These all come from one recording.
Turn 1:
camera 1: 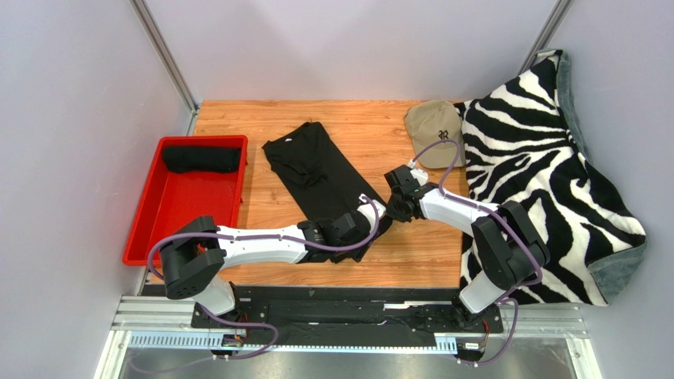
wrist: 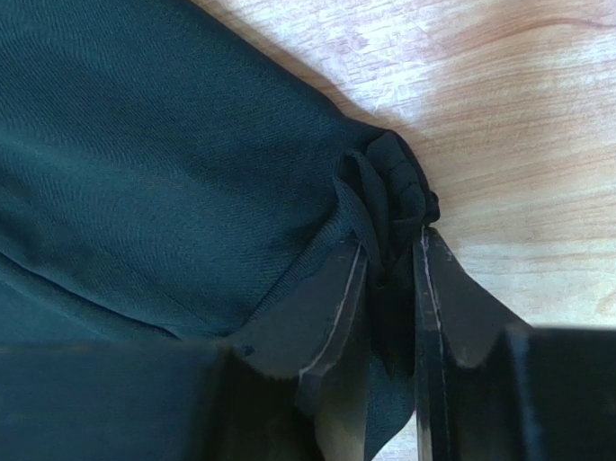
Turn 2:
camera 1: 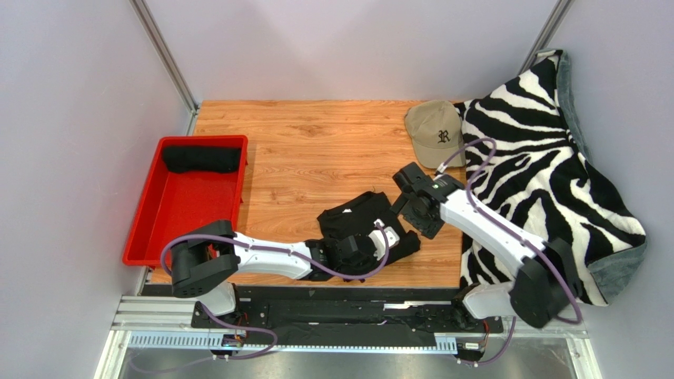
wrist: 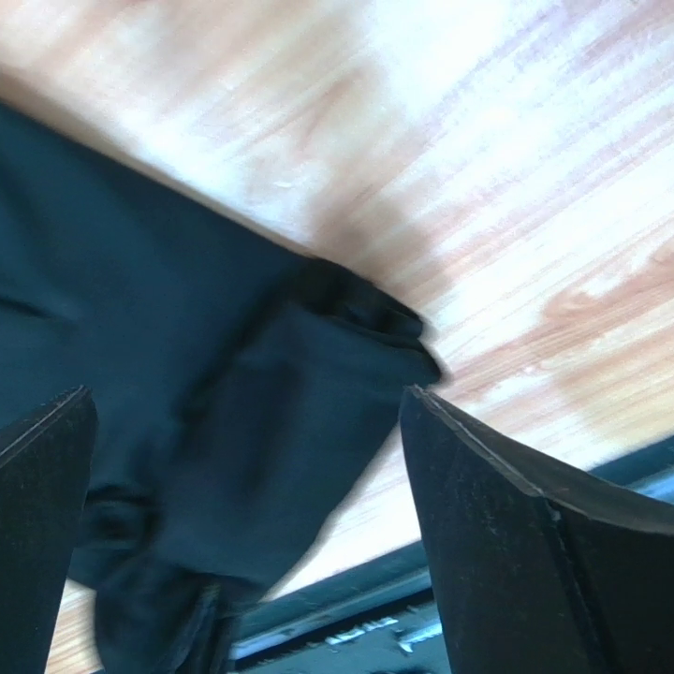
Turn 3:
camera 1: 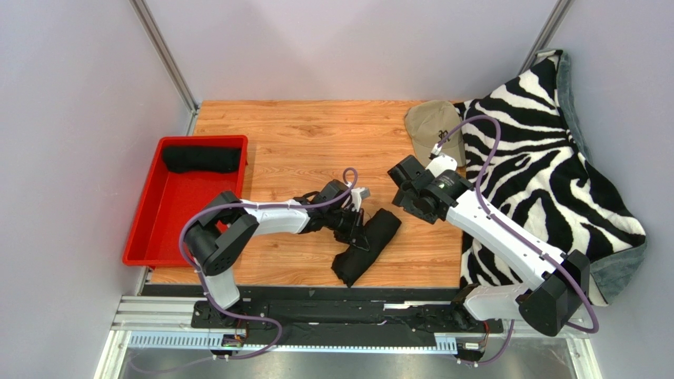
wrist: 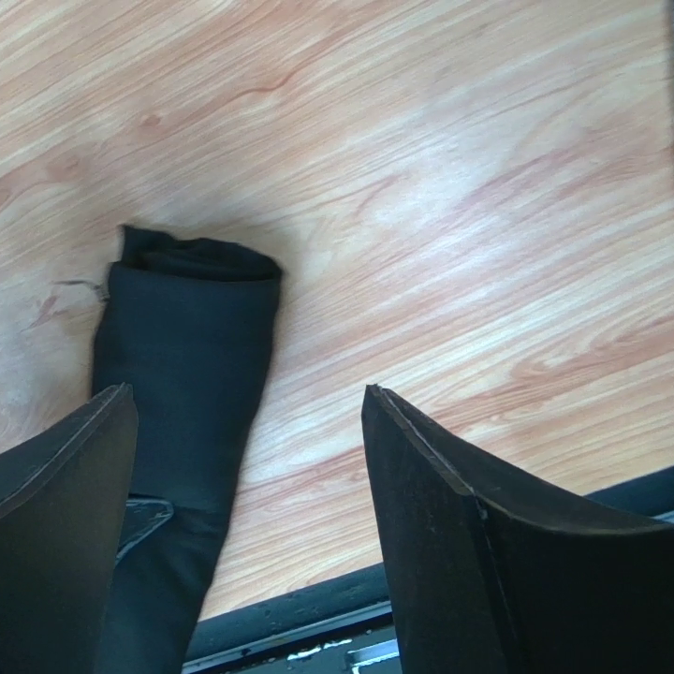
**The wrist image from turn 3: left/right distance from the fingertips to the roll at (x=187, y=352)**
3cm to the left

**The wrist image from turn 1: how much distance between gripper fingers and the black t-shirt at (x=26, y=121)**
roughly 11cm

